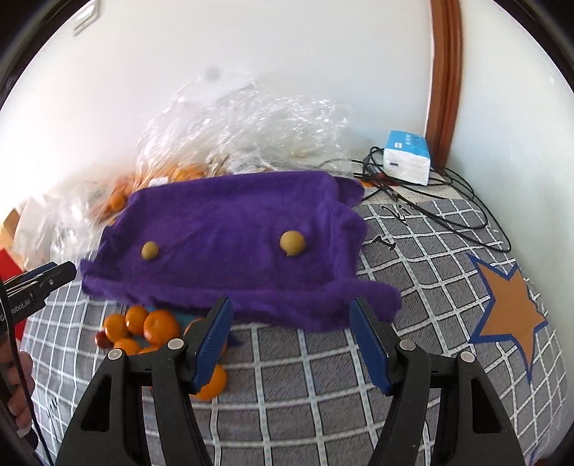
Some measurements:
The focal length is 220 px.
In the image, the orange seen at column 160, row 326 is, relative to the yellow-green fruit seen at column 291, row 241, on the left.
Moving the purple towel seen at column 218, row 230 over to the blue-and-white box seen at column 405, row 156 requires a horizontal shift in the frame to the right.
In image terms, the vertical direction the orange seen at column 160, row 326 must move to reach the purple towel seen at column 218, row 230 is up.
